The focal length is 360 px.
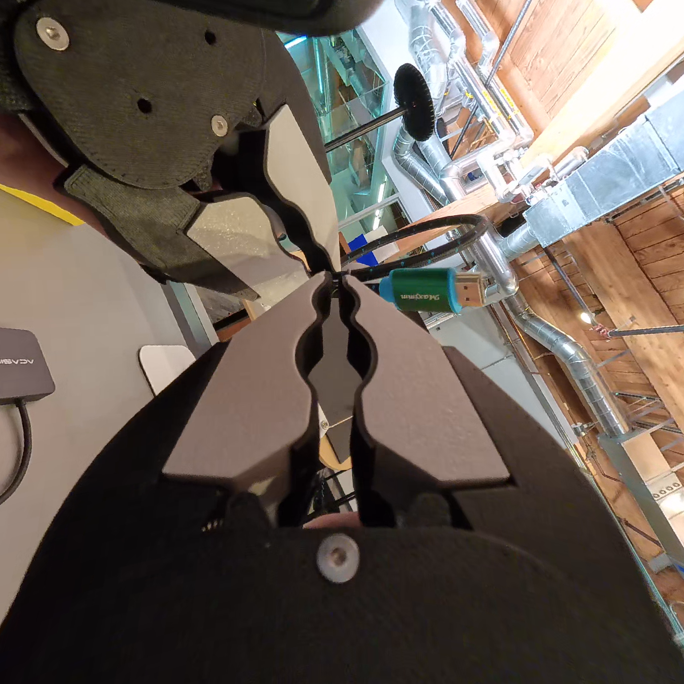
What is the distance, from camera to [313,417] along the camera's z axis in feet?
0.251

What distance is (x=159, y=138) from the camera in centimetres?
9.5

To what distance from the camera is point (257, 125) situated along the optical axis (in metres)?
0.120

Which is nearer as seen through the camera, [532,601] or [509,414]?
[532,601]

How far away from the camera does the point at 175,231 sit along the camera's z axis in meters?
0.110

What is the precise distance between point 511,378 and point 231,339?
5.285 m

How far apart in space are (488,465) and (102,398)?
41.9cm

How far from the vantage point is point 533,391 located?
15.795 feet

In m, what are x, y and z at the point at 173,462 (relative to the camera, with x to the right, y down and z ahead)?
(-0.031, 0.022, 0.068)

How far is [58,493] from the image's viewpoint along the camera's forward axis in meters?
0.288

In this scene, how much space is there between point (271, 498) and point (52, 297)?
42.7 centimetres

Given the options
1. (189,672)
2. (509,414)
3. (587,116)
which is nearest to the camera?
(189,672)

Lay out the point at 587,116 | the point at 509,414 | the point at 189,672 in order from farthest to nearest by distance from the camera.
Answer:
the point at 587,116
the point at 509,414
the point at 189,672

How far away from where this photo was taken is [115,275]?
513 mm

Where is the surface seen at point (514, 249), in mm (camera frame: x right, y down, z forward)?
(1529, -835, 3147)

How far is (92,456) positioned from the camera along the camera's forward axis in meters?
0.334

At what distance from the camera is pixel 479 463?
0.227ft

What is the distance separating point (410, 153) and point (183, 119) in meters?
4.321

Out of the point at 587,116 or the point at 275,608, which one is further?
the point at 587,116

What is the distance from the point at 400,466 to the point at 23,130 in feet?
0.436

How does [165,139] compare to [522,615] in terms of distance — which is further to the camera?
[165,139]

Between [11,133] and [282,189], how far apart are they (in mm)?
82

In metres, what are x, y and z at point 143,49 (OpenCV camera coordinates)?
(-0.051, -0.076, 0.085)
